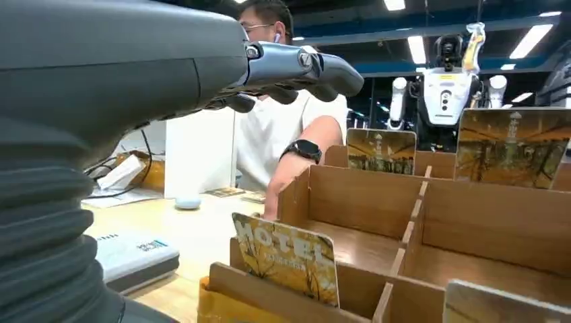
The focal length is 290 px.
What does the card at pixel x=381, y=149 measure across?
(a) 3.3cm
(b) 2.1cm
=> a
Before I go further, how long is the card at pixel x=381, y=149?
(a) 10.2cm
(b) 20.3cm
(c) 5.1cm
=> c
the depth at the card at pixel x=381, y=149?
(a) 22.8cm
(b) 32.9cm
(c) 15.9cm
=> a
